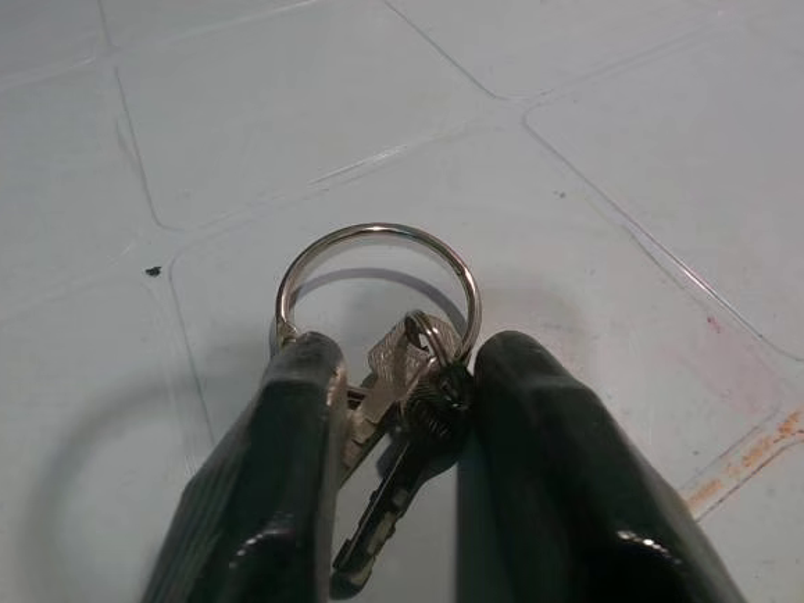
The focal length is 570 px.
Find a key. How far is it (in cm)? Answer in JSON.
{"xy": [438, 403], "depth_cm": 10.4}
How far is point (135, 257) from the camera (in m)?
0.14
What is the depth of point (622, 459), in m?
0.07
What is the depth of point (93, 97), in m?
0.20
